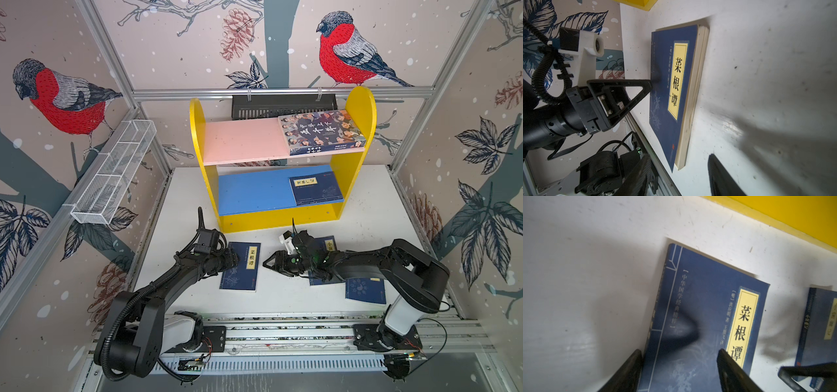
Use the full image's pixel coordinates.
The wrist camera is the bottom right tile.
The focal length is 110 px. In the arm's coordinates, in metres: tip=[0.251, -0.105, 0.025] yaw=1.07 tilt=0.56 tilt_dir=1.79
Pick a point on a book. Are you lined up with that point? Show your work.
Book: pixel (701, 301)
Where the gripper would land: (676, 351)
Offset right in the image ≈ 0.027 m
Offset up in the image ≈ 0.041 m
Image right, in the arm's axes = (cos(yaw), sin(yaw)) = (cos(1.07), sin(1.07)) = (0.480, 0.877)
Image up, in the arm's axes = (-sin(yaw), cos(yaw)) = (-0.877, 0.480)
Move = offset right × image right + offset up × image up = 0.027 × (0.480, 0.877) + 0.041 × (-0.877, 0.480) = (-0.023, 0.043) m
New position = tip + move = (0.251, -0.105) + (-0.023, 0.043) = (0.228, -0.062) m
Length of the move = √((-0.023)² + 0.043²) = 0.049 m
Lined up (within 0.02 m)? 0.049 ≥ 0.02, so no
